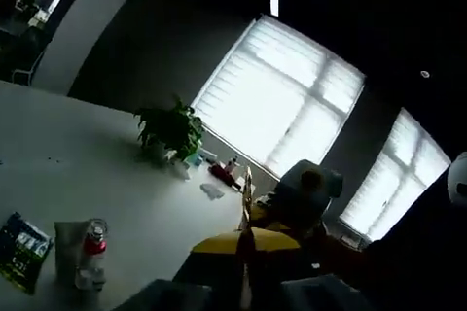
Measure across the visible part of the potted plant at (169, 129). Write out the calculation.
Actual size ~ 29.9 cm
Opposite edges: (163, 109), (180, 160)
Apparent size = sqrt((180 - 163)**2 + (160 - 109)**2) = 54 px
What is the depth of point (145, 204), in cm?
65.0
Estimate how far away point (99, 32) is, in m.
2.155
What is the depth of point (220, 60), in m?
2.592
